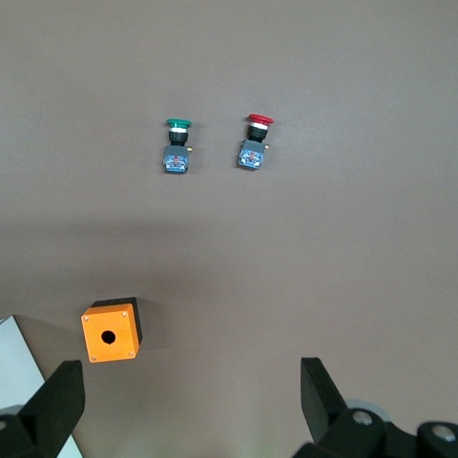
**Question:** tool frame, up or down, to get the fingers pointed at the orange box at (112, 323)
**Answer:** down

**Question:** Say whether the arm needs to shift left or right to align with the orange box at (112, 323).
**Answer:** left

